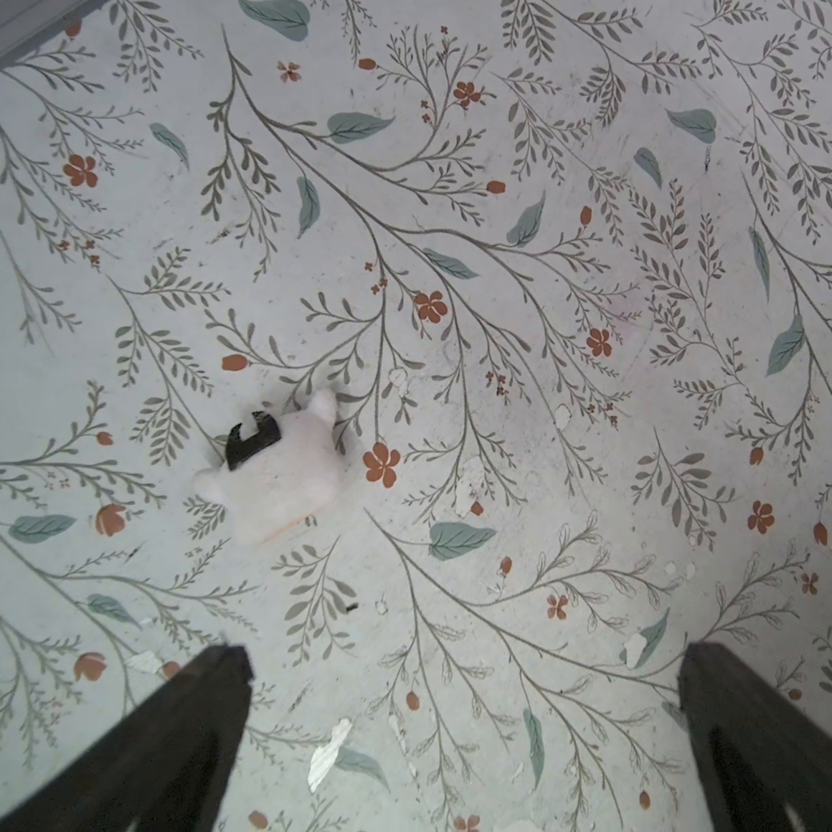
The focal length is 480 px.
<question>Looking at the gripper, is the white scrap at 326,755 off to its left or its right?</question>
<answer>Left</answer>
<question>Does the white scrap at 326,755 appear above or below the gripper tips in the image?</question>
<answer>Below</answer>
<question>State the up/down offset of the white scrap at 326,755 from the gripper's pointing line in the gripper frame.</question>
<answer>Down by 13.9 centimetres</answer>
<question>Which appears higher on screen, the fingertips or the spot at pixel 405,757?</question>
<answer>The fingertips</answer>
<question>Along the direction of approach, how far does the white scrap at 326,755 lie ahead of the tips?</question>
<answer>6.0 centimetres</answer>
